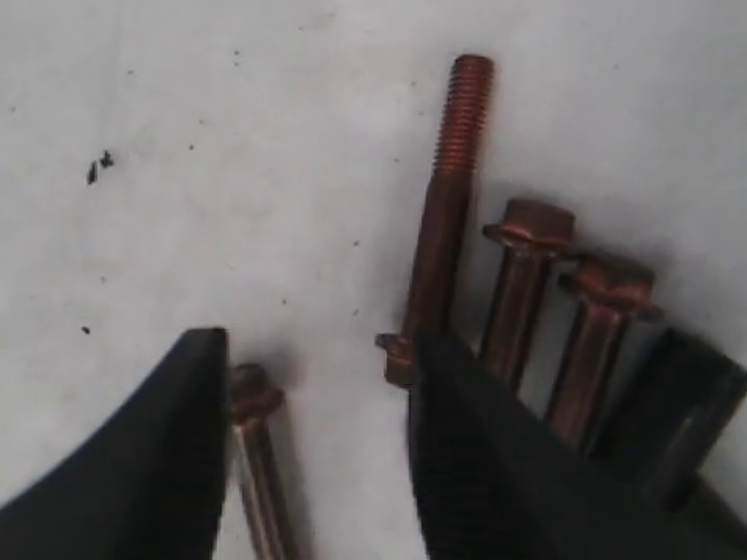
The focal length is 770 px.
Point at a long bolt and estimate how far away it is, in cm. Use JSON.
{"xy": [445, 210], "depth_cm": 16.9}
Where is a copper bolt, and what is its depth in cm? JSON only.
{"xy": [257, 452], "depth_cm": 18.2}
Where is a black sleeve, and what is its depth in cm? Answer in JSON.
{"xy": [681, 405], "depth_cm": 15.2}
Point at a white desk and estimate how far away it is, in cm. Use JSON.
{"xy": [46, 66], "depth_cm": 20.8}
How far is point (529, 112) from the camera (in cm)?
17.5
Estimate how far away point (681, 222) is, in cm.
16.6
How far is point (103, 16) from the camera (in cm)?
20.3
